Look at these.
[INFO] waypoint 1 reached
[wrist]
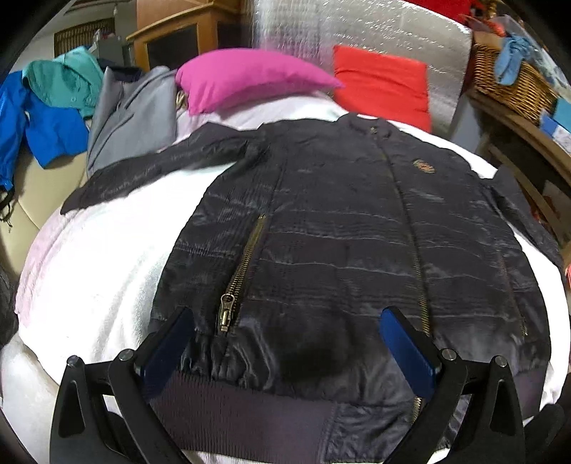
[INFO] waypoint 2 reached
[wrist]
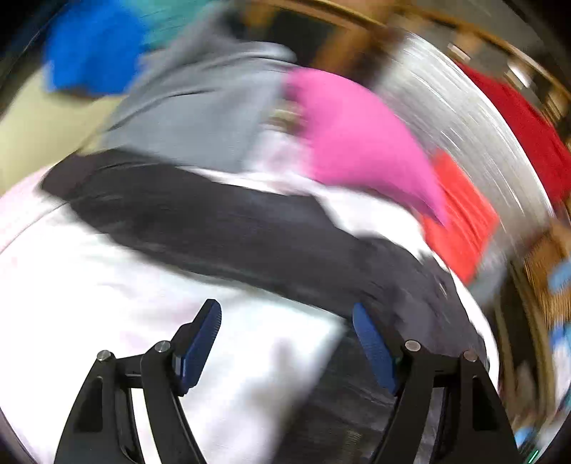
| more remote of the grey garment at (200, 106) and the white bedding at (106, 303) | the grey garment |
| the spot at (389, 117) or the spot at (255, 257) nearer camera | the spot at (255, 257) |
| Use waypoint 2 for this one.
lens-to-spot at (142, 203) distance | 0.190 m |
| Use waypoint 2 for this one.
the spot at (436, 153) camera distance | 0.664 m |
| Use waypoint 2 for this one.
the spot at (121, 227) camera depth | 0.173 m |
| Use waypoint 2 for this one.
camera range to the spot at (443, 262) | 0.599 m |
